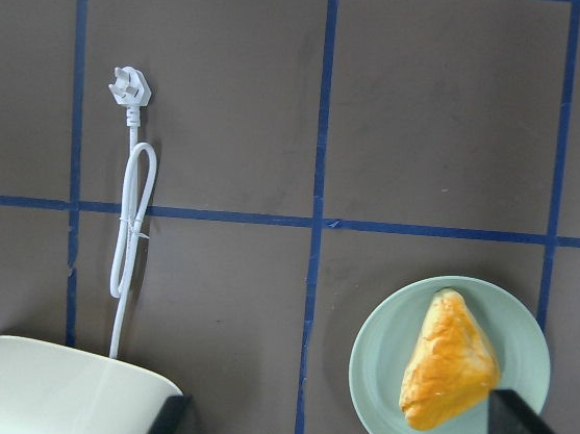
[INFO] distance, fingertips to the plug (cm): 39.5
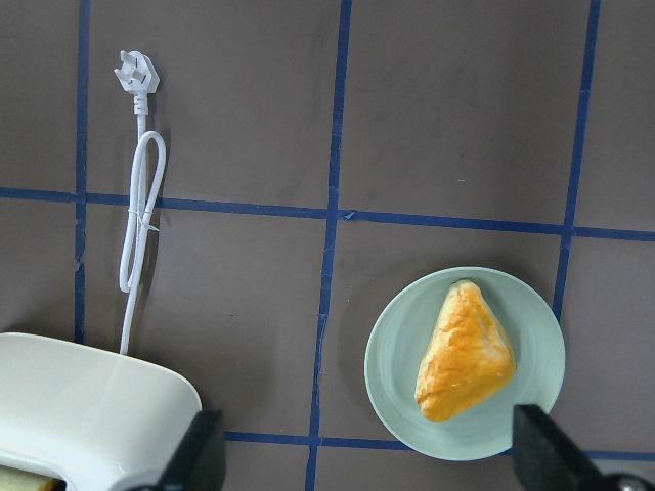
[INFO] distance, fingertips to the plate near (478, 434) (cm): 38.5
